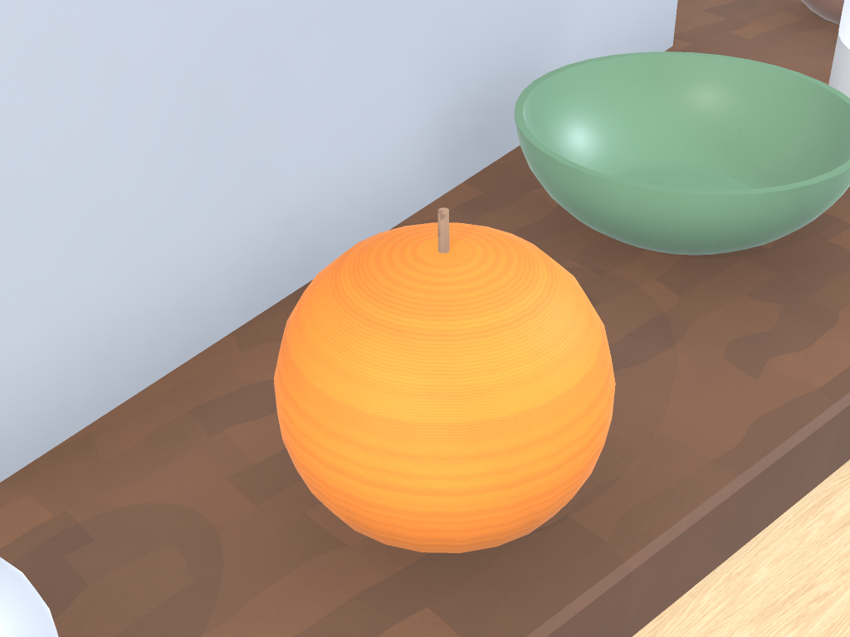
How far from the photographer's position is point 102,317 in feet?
1.054

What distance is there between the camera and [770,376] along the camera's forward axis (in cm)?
34.6

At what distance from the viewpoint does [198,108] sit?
0.325 meters

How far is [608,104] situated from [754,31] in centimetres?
17.8

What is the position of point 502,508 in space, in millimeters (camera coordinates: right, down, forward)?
(17, 41, 252)

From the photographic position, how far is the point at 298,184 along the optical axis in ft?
1.221

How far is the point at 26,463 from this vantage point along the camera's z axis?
315 millimetres

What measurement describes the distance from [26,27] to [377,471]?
133 mm

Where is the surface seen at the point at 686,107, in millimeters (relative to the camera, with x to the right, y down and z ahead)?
(104, -83, 460)

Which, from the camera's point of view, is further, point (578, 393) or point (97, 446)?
point (97, 446)

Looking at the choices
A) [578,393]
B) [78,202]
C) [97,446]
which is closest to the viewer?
[578,393]

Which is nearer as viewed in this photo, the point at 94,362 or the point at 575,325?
the point at 575,325

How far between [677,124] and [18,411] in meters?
0.276

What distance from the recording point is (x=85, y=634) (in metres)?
0.266

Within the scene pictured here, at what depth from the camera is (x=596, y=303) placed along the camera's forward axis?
380mm

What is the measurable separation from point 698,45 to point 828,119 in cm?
16.6

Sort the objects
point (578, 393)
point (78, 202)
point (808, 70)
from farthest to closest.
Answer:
point (808, 70) > point (78, 202) > point (578, 393)

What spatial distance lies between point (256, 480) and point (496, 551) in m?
0.068

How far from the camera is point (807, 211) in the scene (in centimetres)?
37.1

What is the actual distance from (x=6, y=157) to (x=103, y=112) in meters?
0.030

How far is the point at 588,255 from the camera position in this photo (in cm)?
40.6

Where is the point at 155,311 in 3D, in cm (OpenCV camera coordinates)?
(-7.8, -0.2, 33.8)
